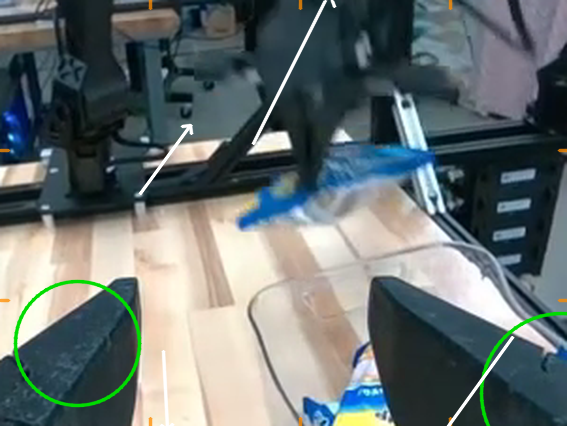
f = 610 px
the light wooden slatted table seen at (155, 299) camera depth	0.587 m
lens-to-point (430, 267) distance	0.638 m
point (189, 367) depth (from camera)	0.503 m
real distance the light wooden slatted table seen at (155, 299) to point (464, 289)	0.293 m
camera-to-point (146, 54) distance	2.103 m
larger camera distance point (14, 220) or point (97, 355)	point (14, 220)
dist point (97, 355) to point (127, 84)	0.626 m
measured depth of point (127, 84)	0.659 m
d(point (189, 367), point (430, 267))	0.271 m
